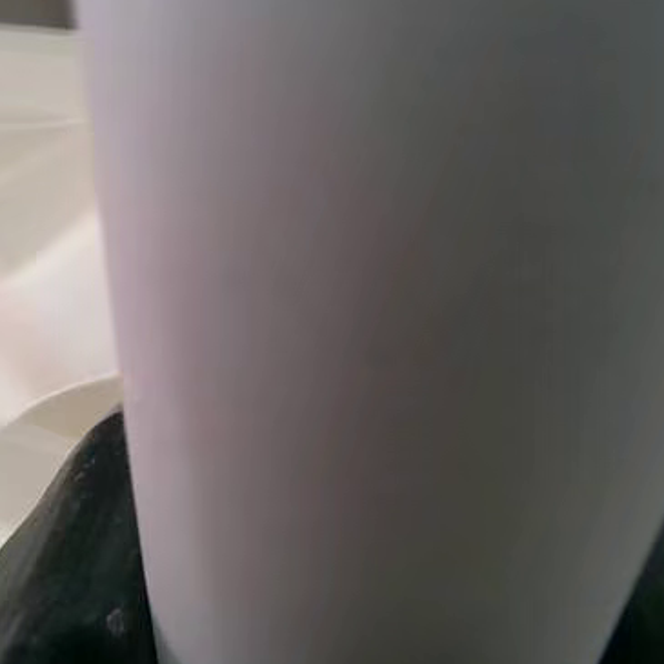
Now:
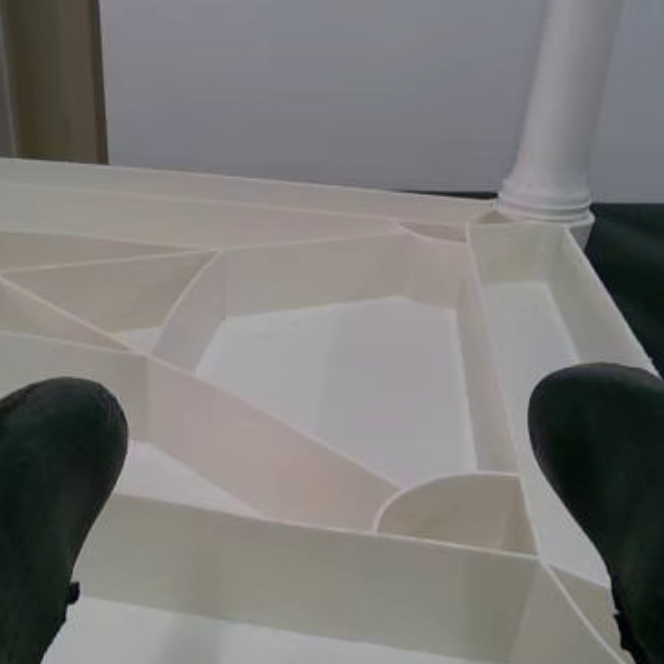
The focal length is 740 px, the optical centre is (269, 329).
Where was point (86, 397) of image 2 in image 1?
on the gripper
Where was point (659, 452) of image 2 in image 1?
on the gripper
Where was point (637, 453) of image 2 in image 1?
on the gripper
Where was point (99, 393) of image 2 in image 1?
on the gripper
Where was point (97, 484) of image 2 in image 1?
on the gripper
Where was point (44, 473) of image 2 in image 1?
on the gripper
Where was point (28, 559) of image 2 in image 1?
on the gripper
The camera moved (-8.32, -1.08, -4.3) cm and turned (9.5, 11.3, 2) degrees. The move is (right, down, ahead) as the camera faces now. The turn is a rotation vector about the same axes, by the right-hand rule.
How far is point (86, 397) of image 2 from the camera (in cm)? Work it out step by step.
Same point in image 1: it moves with the camera, so can't triangulate
Depth by eye ≈ 9.3 cm
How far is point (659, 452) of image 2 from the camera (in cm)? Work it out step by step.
Same point in image 1: it moves with the camera, so can't triangulate
Depth by eye ≈ 7.5 cm
